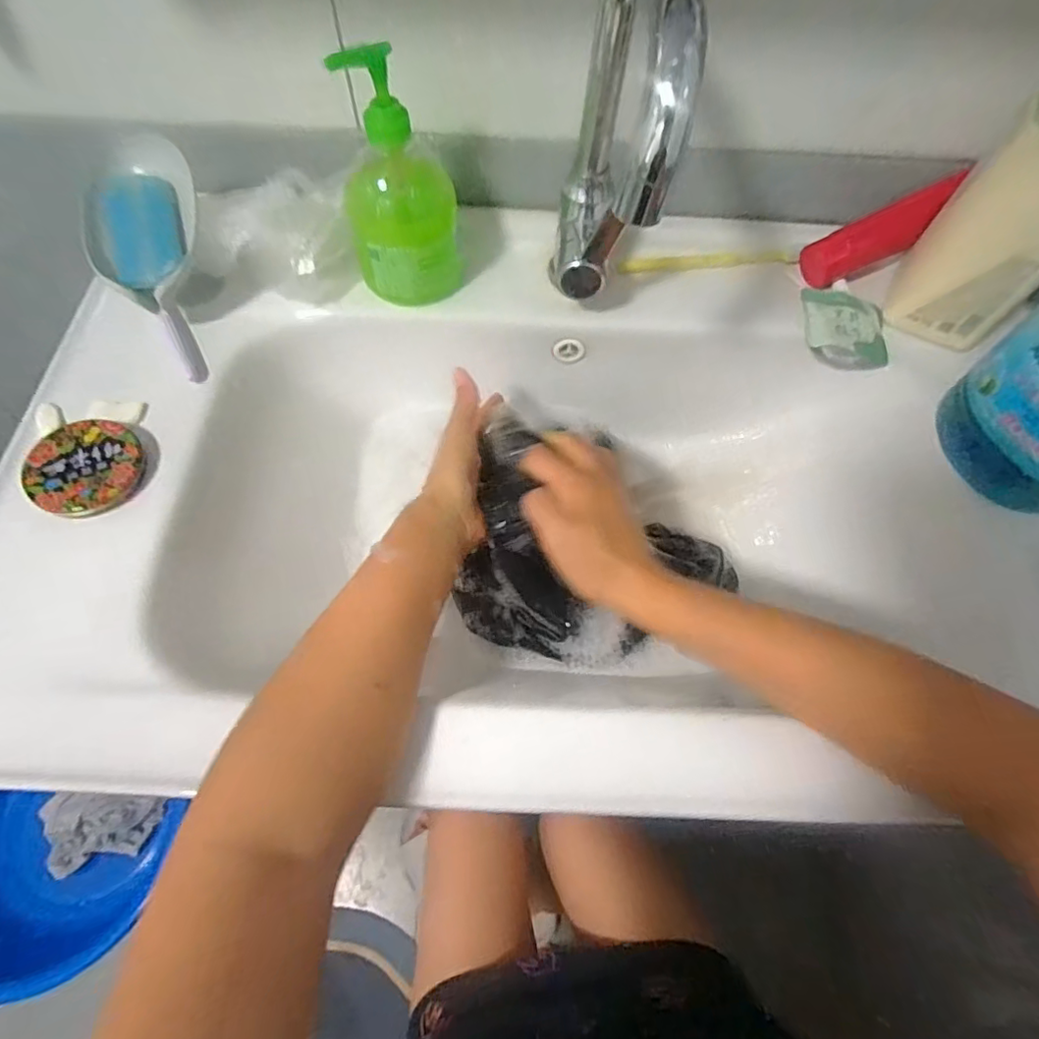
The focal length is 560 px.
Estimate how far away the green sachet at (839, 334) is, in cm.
47.2
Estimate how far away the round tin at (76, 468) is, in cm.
38.7
